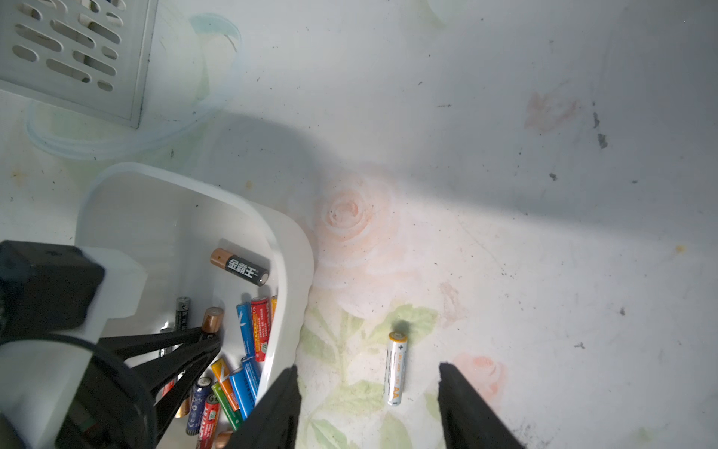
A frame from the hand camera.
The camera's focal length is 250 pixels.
Question: Who's closer to the camera, the spot at (351, 304) or the spot at (528, 137)?
Answer: the spot at (528, 137)

Question: In this picture, how far from the camera is the spot at (346, 128)?
Answer: about 7.7 inches

Question: What distance is the spot at (529, 166) from the camera at?
Answer: about 6.7 inches

Question: I need to know: is the spot at (436, 66) over 14 inches from the camera?
Answer: no

Question: Between the spot at (351, 304) and the spot at (346, 128), what's the distance?
Answer: about 5.1 inches

Question: Distance between the spot at (436, 66) and the spot at (529, 166) please
Answer: about 3.6 inches

